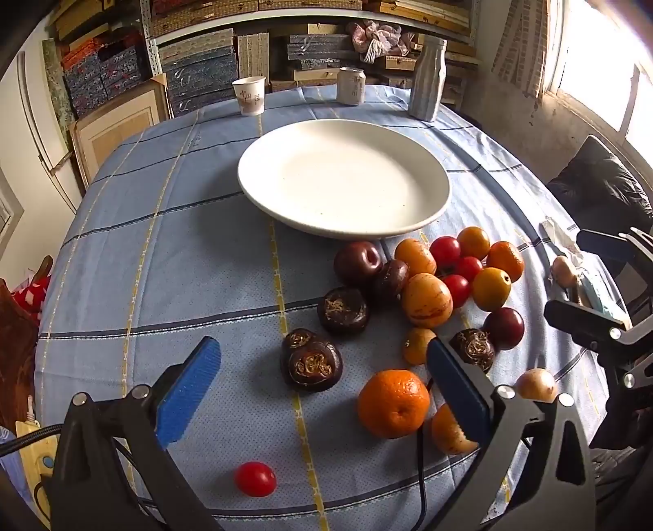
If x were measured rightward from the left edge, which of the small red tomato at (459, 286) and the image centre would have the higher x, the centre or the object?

The object.

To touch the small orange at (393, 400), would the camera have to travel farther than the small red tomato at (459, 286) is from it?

No.

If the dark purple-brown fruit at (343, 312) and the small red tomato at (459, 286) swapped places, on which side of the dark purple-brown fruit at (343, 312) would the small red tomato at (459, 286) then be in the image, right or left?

Left.

